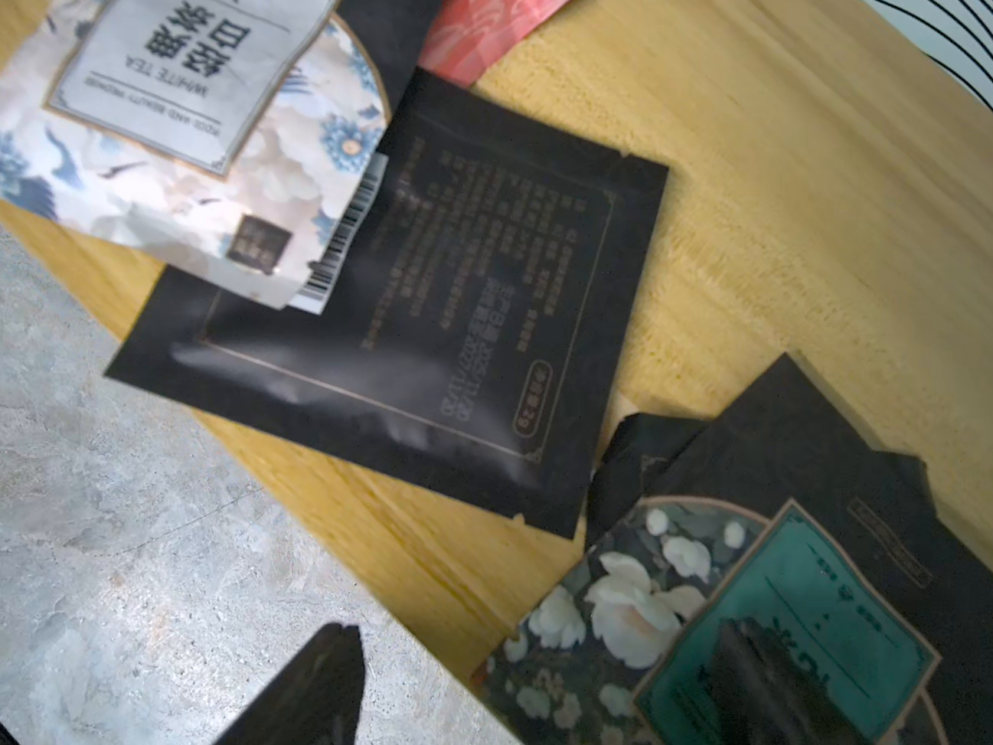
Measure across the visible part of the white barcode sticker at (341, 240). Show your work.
True size ≈ 3.5 cm
Endpoints: (303, 310), (387, 160)
Apparent size = sqrt((387 - 303)^2 + (310 - 160)^2) = 172 px
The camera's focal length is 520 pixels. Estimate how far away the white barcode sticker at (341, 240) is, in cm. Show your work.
Distance = focal length * true size / apparent size = 520 * 3.5 / 172 = 10.6 cm
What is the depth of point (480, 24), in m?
0.124
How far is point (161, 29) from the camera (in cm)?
10.5
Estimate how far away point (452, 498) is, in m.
0.098
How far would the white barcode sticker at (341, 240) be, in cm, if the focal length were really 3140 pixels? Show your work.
Distance = focal length * true size / apparent size = 3140 * 3.5 / 172 = 63.9 cm
